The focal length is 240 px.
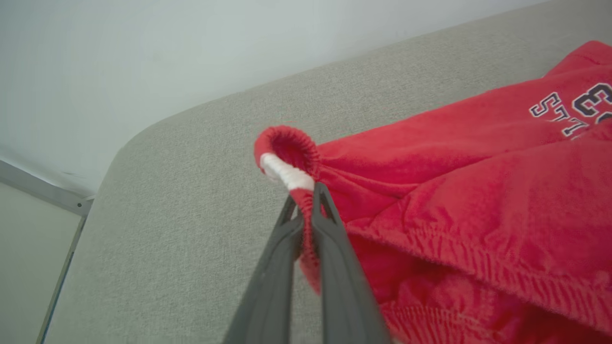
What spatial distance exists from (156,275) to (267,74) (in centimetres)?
39.0

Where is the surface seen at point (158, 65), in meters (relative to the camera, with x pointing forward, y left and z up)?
(0.420, 0.269, 0.184)

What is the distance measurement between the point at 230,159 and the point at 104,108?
0.43 metres

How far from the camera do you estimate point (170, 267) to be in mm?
187

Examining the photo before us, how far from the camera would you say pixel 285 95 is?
28.2cm

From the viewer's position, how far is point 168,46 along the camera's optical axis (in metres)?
0.40

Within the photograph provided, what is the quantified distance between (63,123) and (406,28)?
74.0 centimetres

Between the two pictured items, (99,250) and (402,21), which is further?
(402,21)

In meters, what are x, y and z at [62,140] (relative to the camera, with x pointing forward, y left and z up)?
(0.520, 0.569, 0.059)

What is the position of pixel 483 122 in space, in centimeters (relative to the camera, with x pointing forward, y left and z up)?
(15.0, -11.8, 2.8)

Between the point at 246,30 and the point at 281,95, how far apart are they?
7.77 inches

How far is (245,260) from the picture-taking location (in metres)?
0.17

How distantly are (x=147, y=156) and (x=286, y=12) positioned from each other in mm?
310

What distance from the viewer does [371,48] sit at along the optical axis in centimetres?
44.1

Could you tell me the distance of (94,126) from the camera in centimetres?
50.4

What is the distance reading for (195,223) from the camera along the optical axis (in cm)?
20.3

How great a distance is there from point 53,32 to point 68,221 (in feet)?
1.74

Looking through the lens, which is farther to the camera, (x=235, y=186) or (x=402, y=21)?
(x=402, y=21)

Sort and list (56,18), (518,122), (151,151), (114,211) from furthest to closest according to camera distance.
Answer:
(56,18) → (151,151) → (114,211) → (518,122)

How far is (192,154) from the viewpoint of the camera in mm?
262

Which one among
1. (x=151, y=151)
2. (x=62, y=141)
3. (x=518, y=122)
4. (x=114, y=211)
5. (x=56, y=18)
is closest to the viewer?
(x=518, y=122)

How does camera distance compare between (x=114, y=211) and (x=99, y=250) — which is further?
(x=114, y=211)

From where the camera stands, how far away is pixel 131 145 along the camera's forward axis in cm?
34.0
